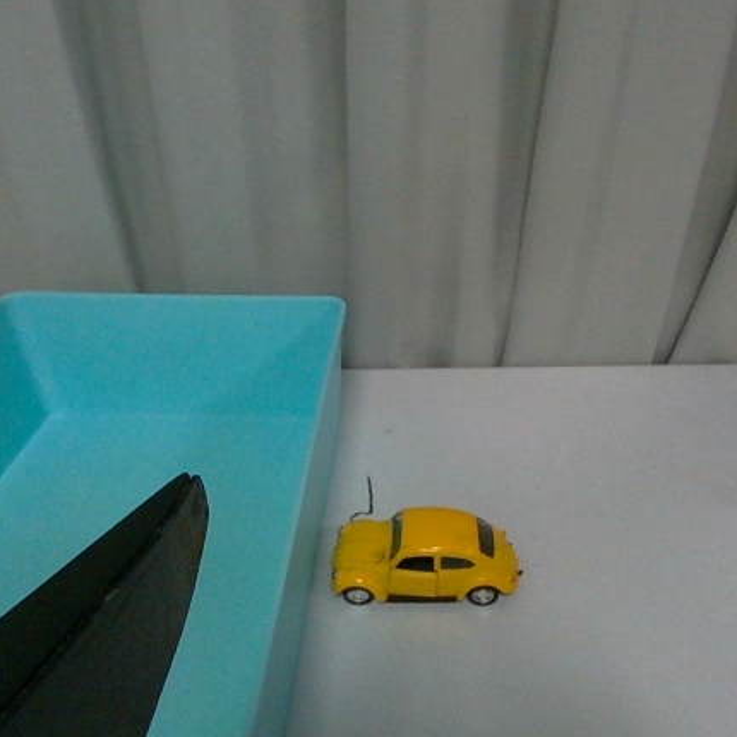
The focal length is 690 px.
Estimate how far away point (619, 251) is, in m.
0.505
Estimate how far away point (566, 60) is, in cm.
41.9
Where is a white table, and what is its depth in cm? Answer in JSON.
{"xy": [652, 479], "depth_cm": 46.9}
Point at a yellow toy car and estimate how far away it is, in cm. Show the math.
Position in the image: (427, 554)
Opposite edges: (333, 556), (516, 556)
Apparent span = 516 - 333 = 183 px
Actual span ≈ 10.2 cm
Distance from the camera = focal length · actual span / apparent span = 690 · 10.2 / 183 = 38.5 cm
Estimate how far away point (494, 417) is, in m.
0.520
